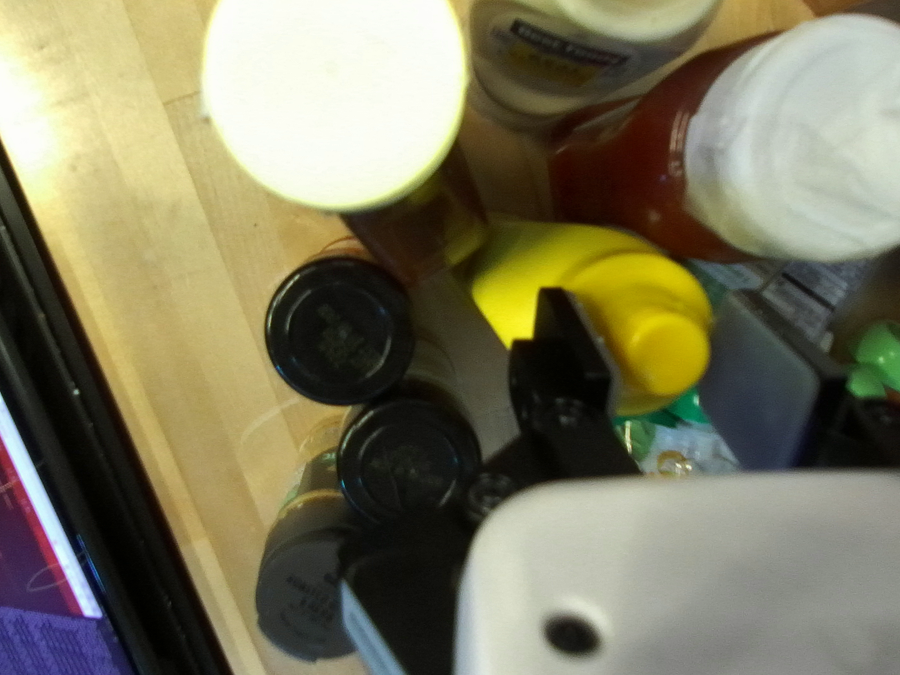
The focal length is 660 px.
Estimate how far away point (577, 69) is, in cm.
18.7
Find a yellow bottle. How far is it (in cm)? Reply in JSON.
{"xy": [641, 296], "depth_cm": 15.1}
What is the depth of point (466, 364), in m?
0.301
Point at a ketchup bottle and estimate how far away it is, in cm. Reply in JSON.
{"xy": [791, 150], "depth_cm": 13.9}
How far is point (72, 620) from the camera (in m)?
0.326
